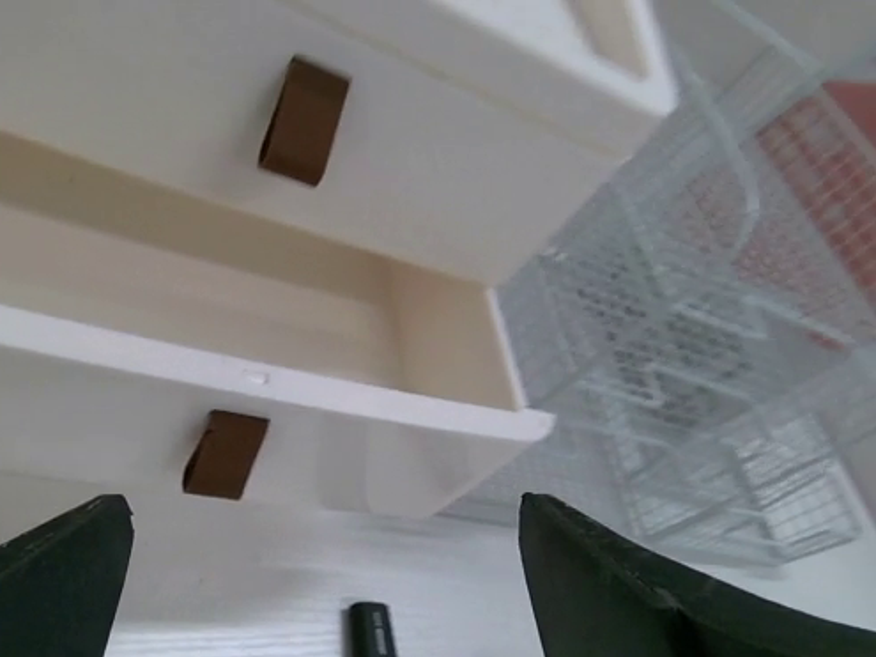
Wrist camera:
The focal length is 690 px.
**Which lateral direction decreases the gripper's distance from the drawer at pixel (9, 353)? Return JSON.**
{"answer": "left"}

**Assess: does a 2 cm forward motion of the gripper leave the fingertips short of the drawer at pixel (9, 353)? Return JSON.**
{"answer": true}

